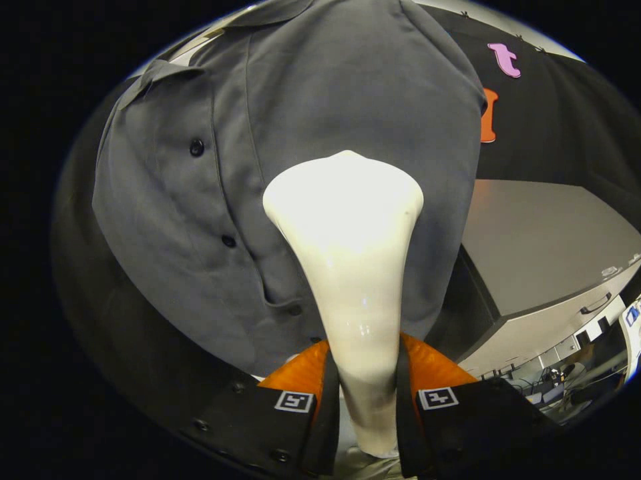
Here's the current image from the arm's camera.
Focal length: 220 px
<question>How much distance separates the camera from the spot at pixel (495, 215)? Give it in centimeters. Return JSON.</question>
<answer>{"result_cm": 26.5}</answer>
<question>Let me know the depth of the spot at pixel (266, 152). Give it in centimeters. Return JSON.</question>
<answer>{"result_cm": 15.2}</answer>
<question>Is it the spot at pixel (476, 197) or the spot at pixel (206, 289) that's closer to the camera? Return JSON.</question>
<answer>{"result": "spot at pixel (206, 289)"}</answer>
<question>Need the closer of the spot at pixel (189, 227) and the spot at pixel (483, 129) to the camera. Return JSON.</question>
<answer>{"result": "spot at pixel (189, 227)"}</answer>
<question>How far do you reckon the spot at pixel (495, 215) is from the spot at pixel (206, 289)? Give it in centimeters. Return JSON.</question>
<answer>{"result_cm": 42.8}</answer>
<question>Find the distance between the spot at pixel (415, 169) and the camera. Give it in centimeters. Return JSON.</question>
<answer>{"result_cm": 14.6}</answer>
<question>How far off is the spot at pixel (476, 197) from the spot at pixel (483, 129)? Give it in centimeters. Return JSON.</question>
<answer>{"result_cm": 73.6}</answer>
